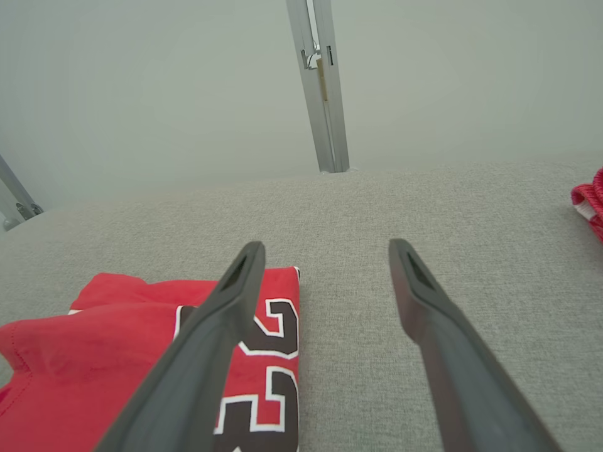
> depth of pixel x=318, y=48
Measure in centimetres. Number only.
61
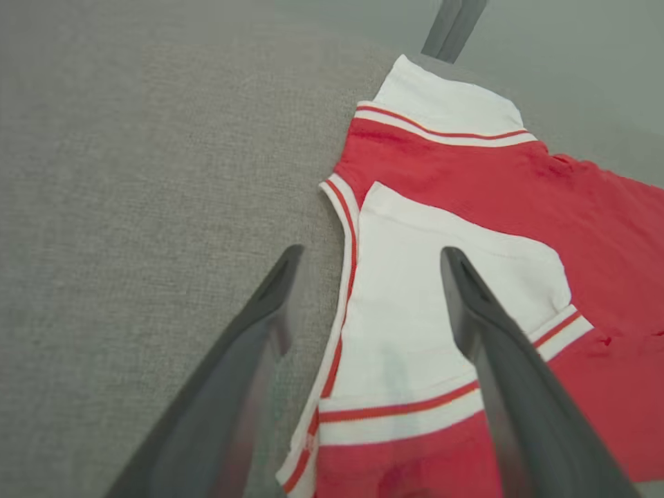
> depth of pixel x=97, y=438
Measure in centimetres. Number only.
13
